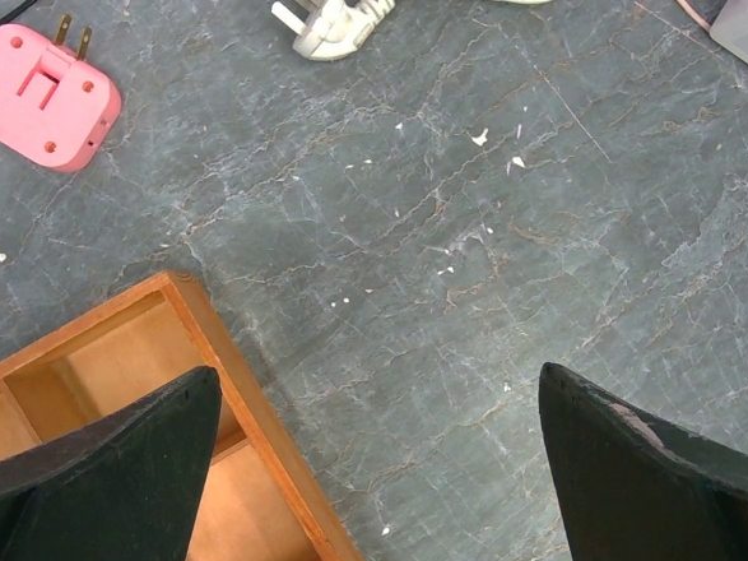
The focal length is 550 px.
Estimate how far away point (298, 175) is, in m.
0.301
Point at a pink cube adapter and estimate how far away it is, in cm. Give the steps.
Location: (36, 98)
Opposite edges: (9, 147), (69, 49)
Apparent size = sqrt((69 - 9)^2 + (147 - 49)^2) = 115 px
Actual size ≈ 5.8 cm
Depth = focal length * actual size / apparent size = 550 * 5.8 / 115 = 27.7 cm
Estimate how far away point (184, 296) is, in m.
0.256
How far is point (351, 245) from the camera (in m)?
0.305
